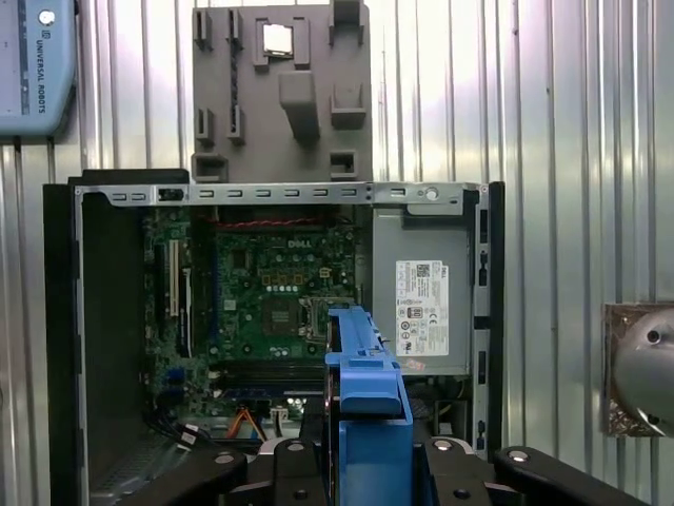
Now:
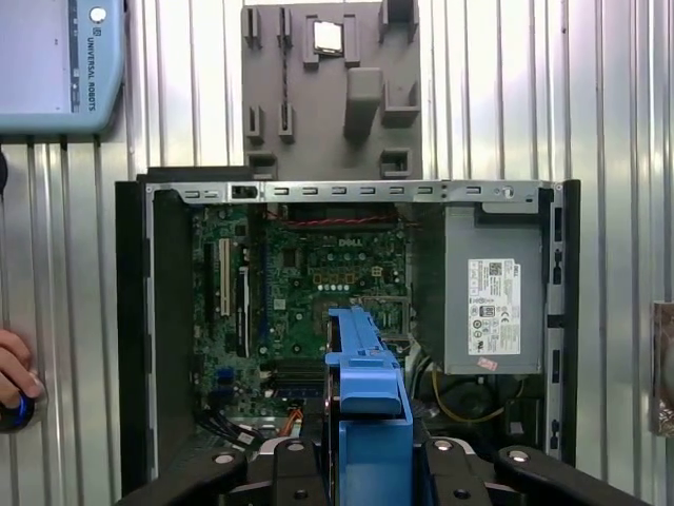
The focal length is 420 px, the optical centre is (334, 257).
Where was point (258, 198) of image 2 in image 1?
[184, 201]
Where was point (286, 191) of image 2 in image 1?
[212, 193]
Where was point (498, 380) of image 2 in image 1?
[446, 380]
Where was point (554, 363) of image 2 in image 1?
[480, 364]
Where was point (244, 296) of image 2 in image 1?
[186, 297]
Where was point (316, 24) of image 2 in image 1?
[265, 27]
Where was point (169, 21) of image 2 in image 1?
[121, 24]
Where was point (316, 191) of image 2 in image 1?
[241, 193]
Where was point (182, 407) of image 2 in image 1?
[127, 407]
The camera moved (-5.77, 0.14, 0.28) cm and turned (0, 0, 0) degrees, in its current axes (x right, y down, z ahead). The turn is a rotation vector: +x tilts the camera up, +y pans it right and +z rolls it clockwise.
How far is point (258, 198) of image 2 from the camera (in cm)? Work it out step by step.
Match in image 1: (184, 201)
Lens distortion: small
Without the rotation = (184, 201) rotated by (0, 0, 0) degrees = (184, 201)
Parallax in x = 184 − 258 = -74 px
Pixels from centre = 184 − 334 = -150 px
Depth = (focal length × move right − pixels from centre × move ahead) ÷ parallax = (420 × (-5.77) − (-150) × 0.28) ÷ (-74) = (-2423.4 − (-42)) ÷ (-74) = -2381.4 ÷ (-74) = 32.2 cm
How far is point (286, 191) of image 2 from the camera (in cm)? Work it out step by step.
Match in image 1: (212, 193)
Lens distortion: small
Without the rotation = (212, 193) rotated by (0, 0, 0) degrees = (212, 193)
Parallax in x = 212 − 286 = -74 px
Pixels from centre = 212 − 334 = -122 px
Depth = (focal length × move right − pixels from centre × move ahead) ÷ parallax = (420 × (-5.77) − (-122) × 0.28) ÷ (-74) = (-2423.4 − (-34.16)) ÷ (-74) = -2389.24 ÷ (-74) = 32.3 cm
